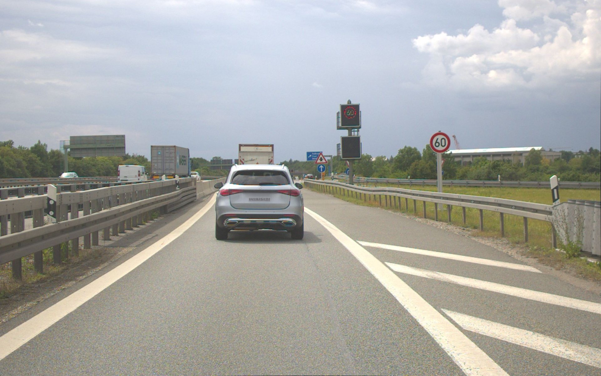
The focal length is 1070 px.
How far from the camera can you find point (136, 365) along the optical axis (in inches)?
336

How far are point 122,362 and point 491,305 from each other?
16.8 feet

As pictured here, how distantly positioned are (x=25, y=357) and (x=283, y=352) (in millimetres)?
2143

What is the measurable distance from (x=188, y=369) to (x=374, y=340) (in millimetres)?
2015

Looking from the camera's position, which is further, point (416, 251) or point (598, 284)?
point (416, 251)

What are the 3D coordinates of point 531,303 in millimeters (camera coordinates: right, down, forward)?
(2708, 1373, 12442)

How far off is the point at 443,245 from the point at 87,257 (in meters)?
7.20

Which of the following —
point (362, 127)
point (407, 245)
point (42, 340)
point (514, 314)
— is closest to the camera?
point (42, 340)

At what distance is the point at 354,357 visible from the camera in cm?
876

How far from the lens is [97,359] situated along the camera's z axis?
340 inches

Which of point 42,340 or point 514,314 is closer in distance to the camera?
point 42,340

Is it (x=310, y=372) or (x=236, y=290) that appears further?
(x=236, y=290)

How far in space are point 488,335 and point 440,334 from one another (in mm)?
444

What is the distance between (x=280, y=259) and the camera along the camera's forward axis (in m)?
18.5

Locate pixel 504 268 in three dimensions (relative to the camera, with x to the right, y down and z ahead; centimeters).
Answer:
(322, 131, 1682)

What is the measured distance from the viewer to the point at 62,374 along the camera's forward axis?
319 inches

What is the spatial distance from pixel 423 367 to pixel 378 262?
31.8ft

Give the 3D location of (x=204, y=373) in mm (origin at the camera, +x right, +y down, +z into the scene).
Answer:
(-716, 1435, 8181)

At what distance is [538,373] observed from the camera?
318 inches

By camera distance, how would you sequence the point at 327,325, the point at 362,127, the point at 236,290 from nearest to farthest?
1. the point at 327,325
2. the point at 236,290
3. the point at 362,127

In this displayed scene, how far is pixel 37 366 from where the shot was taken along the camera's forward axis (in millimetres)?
8388

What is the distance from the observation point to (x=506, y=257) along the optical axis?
18876 millimetres

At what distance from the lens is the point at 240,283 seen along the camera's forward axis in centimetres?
1465
